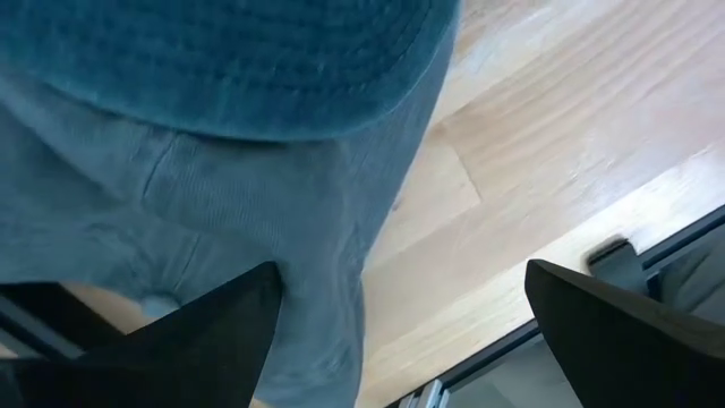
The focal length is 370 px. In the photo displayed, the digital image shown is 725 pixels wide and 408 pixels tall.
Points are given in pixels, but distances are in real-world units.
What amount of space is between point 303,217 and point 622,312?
0.078 meters

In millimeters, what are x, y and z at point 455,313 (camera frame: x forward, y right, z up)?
(212, 52, -61)

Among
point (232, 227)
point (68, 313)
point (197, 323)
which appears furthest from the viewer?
point (68, 313)

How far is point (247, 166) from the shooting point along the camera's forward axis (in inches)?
3.84

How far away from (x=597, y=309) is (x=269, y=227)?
0.080 metres

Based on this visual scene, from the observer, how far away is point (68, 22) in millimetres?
83

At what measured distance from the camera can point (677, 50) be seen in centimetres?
17.0

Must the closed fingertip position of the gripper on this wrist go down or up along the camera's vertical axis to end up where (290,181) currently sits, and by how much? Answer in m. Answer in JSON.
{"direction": "up", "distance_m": 0.026}

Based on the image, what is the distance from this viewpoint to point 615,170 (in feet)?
0.627

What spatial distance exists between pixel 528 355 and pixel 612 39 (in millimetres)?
184

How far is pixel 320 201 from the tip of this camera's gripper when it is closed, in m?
0.032

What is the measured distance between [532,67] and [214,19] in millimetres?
136

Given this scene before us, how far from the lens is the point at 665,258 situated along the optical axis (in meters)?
0.219

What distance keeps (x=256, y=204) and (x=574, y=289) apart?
81mm

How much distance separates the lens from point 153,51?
0.085 metres

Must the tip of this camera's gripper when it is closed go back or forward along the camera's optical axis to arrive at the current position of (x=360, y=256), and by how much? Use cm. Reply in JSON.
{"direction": "forward", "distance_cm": 6.0}

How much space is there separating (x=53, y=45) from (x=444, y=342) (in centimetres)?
21.6

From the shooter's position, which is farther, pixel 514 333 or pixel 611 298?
pixel 514 333

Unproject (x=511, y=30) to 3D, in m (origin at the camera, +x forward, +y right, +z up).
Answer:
(0.155, 0.062, 0.076)

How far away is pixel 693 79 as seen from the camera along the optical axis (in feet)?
0.582

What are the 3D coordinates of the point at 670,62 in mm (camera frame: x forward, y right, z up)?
(172, 145, 69)

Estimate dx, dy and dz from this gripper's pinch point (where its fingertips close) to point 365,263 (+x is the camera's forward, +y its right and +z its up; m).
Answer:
(0.080, -0.010, -0.010)

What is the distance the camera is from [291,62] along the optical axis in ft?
0.311

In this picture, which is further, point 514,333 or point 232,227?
point 514,333

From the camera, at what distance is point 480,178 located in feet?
0.592

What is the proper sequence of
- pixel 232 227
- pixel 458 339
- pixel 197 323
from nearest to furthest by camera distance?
pixel 197 323 → pixel 232 227 → pixel 458 339

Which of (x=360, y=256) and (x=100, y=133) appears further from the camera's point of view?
(x=360, y=256)
